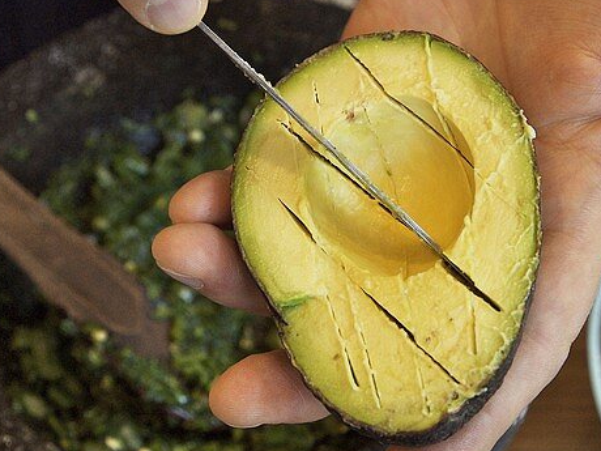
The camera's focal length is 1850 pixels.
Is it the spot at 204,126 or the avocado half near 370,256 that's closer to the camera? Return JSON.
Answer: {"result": "avocado half near 370,256"}
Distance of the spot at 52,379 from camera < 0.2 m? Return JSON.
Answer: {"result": false}
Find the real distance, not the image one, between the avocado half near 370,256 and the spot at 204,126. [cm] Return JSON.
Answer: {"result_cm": 12.9}
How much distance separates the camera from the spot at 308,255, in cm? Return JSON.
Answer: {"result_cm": 44.1}
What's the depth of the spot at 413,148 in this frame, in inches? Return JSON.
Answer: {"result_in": 18.3}
